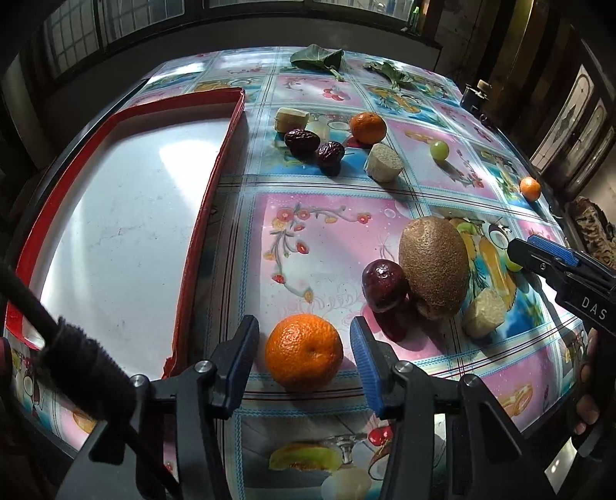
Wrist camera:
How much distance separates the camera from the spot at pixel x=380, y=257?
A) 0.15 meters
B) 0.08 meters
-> A
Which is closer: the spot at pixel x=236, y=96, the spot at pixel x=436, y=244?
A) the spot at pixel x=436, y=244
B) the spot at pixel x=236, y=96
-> A
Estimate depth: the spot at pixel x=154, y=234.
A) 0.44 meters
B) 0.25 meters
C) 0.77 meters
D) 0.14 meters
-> D
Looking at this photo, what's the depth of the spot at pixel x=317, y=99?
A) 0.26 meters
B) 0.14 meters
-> A
